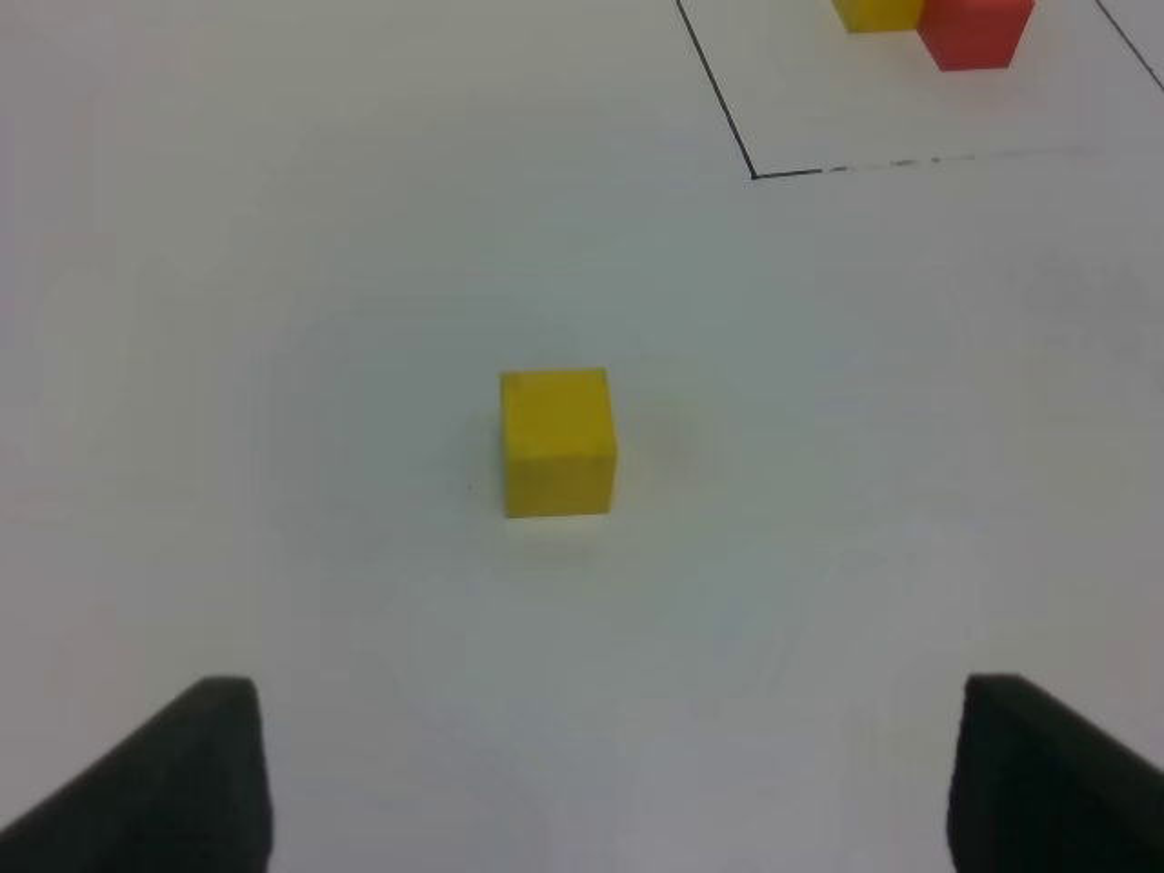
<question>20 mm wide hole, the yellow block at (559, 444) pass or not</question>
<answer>No</answer>
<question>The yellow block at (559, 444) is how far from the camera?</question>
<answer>0.38 m</answer>
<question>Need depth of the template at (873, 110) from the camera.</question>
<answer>0.58 m</answer>
